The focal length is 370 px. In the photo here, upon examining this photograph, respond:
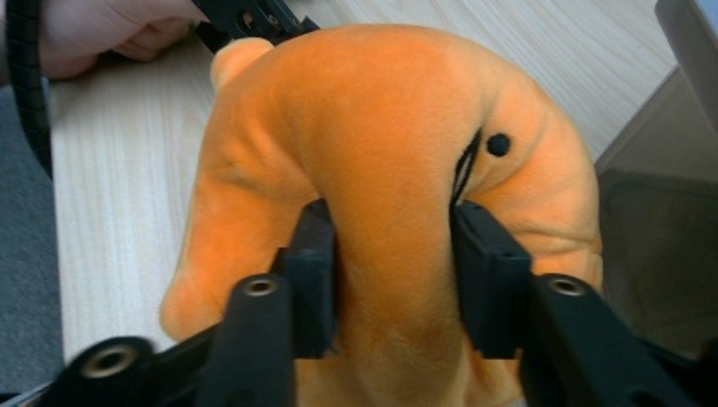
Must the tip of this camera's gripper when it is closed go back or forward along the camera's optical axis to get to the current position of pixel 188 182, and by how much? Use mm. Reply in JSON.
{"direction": "forward", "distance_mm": 79}

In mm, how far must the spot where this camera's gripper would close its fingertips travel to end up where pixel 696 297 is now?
115

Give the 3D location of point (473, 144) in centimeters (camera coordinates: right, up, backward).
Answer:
(2.8, 1.4, -9.1)

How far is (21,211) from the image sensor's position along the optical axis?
858 millimetres

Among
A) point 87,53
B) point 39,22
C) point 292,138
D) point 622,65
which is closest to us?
point 292,138

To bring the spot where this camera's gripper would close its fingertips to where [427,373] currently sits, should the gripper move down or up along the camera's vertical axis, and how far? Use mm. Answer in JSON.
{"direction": "down", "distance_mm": 35}

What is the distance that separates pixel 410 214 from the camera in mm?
84

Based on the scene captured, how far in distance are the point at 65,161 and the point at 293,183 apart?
0.547 feet

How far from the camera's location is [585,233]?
0.311 ft

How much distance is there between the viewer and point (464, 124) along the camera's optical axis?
0.086 metres

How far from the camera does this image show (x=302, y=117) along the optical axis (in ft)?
0.302

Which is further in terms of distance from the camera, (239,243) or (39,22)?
(39,22)

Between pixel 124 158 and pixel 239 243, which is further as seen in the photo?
pixel 124 158

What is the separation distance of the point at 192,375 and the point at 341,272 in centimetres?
3.9

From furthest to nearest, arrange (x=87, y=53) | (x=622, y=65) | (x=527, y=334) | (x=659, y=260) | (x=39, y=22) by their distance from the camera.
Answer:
(x=622, y=65)
(x=87, y=53)
(x=39, y=22)
(x=659, y=260)
(x=527, y=334)

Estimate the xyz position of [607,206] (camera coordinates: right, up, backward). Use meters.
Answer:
(0.123, -0.001, -0.181)

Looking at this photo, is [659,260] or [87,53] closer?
[659,260]

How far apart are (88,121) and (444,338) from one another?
0.733 ft

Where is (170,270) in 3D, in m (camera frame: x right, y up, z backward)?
(-0.086, -0.031, -0.168)

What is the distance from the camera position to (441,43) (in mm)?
87

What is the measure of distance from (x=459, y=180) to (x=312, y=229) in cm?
3.9

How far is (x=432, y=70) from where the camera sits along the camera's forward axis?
3.30 inches

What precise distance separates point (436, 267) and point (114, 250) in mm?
156

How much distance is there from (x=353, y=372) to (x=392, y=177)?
0.165 feet

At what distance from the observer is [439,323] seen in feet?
0.290

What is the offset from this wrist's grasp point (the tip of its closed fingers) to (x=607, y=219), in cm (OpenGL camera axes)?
(11.4, -0.2, -6.8)

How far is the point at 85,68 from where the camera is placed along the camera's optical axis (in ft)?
0.707
